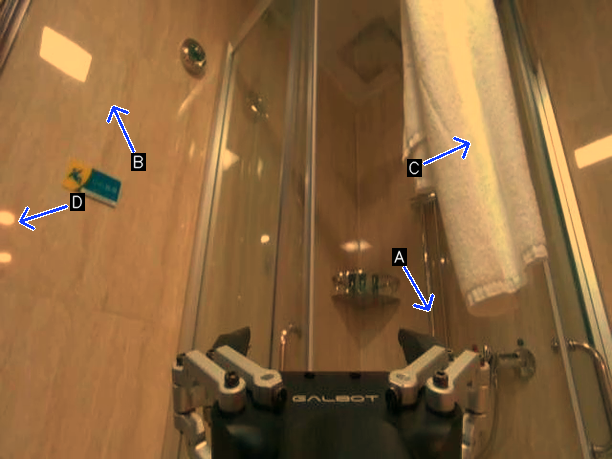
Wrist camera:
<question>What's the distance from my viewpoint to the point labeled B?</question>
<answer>~34.2 inches.</answer>
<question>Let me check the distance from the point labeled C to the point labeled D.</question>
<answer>~36.5 inches.</answer>
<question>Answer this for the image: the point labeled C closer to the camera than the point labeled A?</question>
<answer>Yes.</answer>
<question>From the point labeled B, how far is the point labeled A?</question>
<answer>~47.1 inches.</answer>
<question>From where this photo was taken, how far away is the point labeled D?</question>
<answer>~27.2 inches.</answer>
